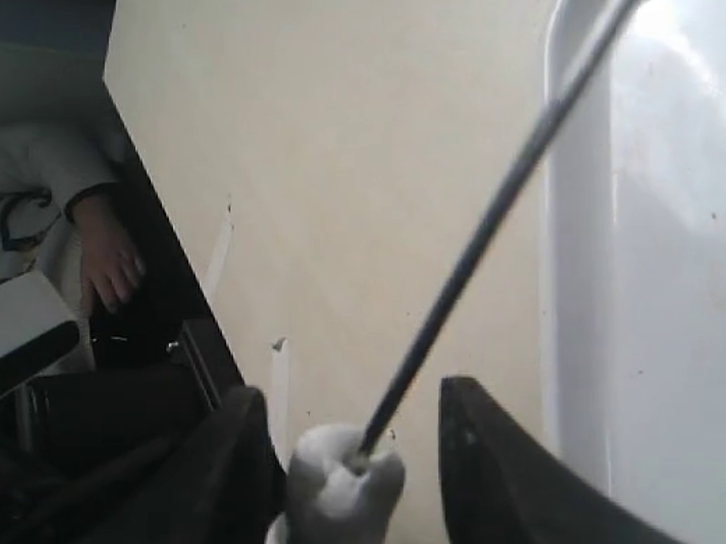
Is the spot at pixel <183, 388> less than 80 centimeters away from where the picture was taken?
yes
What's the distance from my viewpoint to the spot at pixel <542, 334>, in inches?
8
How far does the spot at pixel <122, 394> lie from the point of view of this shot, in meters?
0.38
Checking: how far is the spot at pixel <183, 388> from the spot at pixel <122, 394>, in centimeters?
4
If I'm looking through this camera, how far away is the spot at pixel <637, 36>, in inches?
8
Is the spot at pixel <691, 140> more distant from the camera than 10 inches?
no
